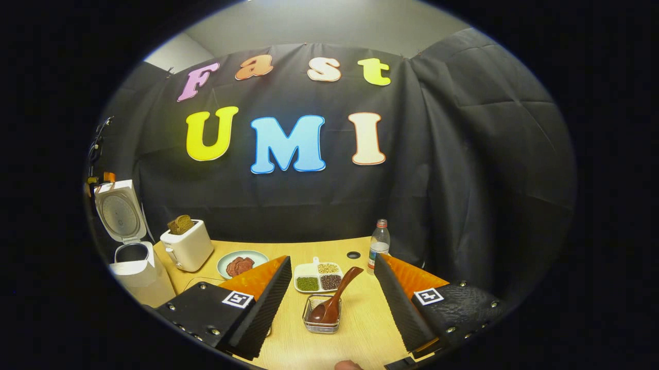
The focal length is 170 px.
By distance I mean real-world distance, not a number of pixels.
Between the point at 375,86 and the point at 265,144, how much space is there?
2.246ft

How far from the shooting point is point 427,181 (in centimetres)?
71.8

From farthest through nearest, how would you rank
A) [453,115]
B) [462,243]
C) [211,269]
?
[453,115], [462,243], [211,269]

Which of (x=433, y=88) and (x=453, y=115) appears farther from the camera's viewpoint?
(x=433, y=88)

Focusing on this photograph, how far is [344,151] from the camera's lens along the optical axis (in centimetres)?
74.8

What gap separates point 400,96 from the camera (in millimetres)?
741

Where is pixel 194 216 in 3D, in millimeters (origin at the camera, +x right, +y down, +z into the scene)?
(-732, 174, 652)

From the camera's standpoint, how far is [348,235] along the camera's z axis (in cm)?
79.7

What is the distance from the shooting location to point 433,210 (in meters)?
0.685

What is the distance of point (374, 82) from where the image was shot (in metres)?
0.728

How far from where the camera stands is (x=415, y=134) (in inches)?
28.67

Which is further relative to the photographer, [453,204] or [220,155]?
[220,155]

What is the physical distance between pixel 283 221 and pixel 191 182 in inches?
21.82

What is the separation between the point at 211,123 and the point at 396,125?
0.961 meters

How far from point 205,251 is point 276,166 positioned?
53.3 cm

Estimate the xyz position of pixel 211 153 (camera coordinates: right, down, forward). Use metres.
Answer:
(-0.579, -0.187, 0.641)

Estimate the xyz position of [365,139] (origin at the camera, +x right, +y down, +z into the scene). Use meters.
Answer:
(0.166, -0.261, 0.748)

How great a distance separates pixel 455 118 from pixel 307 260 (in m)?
0.985

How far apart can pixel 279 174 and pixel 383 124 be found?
0.582 metres

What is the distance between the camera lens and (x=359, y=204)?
2.584 ft

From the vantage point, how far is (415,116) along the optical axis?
28.30 inches

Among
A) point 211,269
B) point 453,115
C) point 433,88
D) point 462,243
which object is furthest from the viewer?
point 433,88

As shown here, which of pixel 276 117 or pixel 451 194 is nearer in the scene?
pixel 451 194
